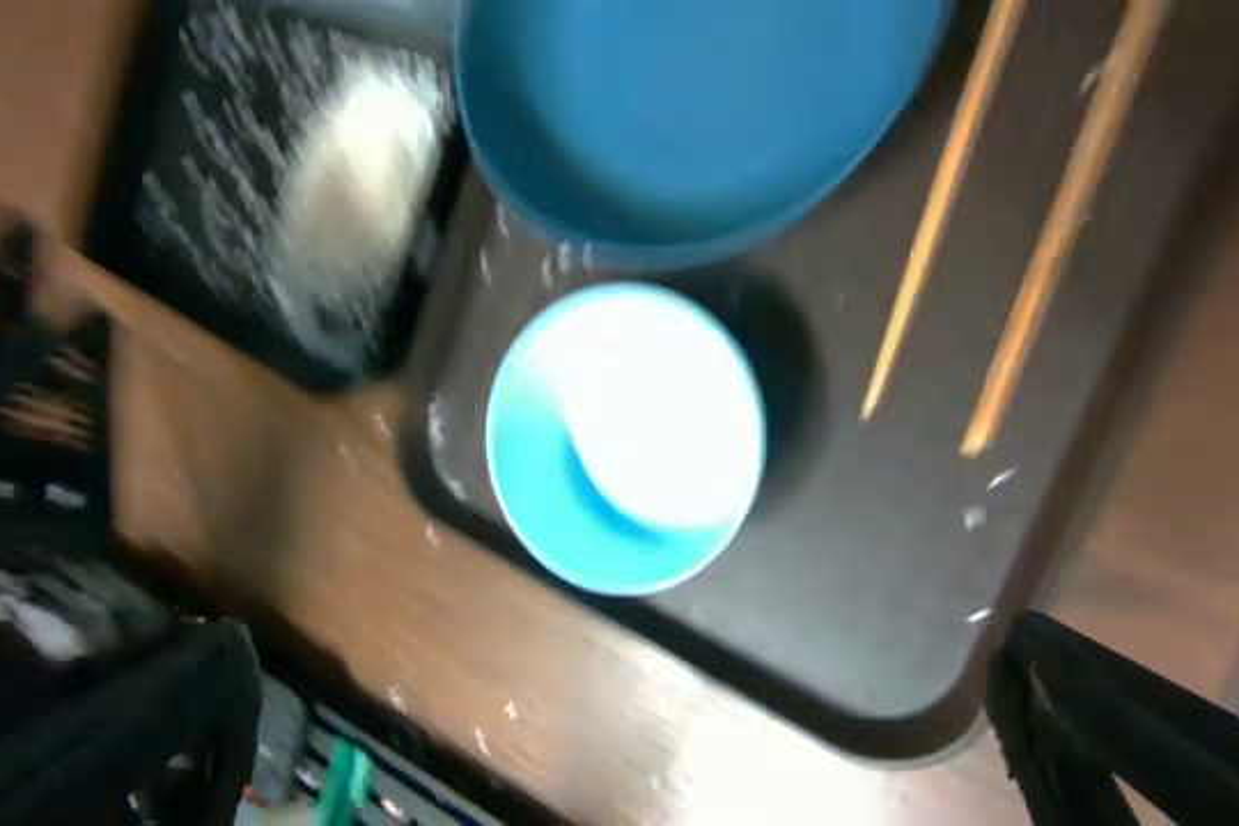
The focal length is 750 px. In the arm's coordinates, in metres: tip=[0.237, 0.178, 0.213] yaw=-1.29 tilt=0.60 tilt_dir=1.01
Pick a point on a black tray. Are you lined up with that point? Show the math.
Black tray: at (898, 542)
Spot straight below the gripper: (845, 499)
Error right in the picture ≈ 0.021 m
Error up in the picture ≈ -0.015 m
Picture right, in the arm's axes = (cos(yaw), sin(yaw)) = (cos(-1.29), sin(-1.29)) = (0.277, -0.961)
Picture up, in the arm's axes = (-sin(yaw), cos(yaw)) = (0.961, 0.277)
Move = error right × picture right + error up × picture up = 0.021 × (0.277, -0.961) + (-0.015) × (0.961, 0.277) = (-0.009, -0.024) m
Goal = tip + move = (0.237, 0.178) + (-0.009, -0.024) = (0.228, 0.154) m
Length of the move = √((-0.009)² + (-0.024)²) = 0.026 m
Lined up (within 0.02 m)? 0.026 ≥ 0.02, so no
